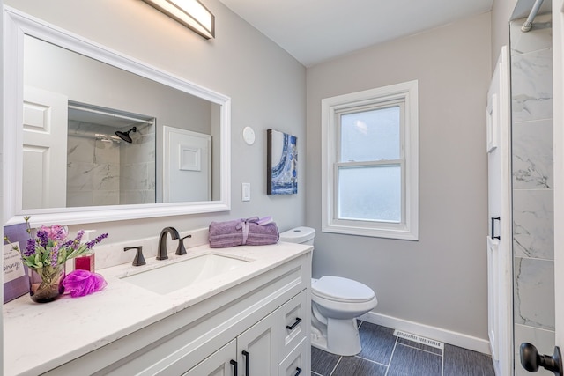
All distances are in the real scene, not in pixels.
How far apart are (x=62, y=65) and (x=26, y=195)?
52 centimetres

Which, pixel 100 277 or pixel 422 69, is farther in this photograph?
pixel 422 69

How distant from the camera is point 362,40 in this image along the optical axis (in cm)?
219

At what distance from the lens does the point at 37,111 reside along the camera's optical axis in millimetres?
986

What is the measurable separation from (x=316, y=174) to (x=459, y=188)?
1.17 meters

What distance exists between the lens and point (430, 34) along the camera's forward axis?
6.73 ft

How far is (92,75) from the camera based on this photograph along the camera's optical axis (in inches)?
44.4

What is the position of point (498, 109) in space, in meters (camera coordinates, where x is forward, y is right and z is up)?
(1.40, 1.14, 0.41)

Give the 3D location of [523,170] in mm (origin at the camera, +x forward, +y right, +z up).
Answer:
(1259, 1142, 83)

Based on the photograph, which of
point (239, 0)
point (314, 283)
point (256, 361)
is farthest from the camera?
point (314, 283)

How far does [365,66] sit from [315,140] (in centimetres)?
77

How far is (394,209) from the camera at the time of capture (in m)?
2.28

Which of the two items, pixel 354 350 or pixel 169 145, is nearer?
pixel 169 145

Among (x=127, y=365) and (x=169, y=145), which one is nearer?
(x=127, y=365)

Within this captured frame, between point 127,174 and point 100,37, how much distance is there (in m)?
0.60

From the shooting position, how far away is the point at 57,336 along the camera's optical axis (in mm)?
630

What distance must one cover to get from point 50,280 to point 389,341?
2.15 metres

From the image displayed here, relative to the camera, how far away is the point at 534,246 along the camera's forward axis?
4.01 ft

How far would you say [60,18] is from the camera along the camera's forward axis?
103 centimetres

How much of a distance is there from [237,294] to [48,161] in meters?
0.88

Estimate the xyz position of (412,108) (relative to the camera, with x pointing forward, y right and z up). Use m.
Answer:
(2.12, 1.05, 0.63)

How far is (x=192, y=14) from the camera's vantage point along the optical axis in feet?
4.74

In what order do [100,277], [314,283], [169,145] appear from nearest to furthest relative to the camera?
[100,277], [169,145], [314,283]
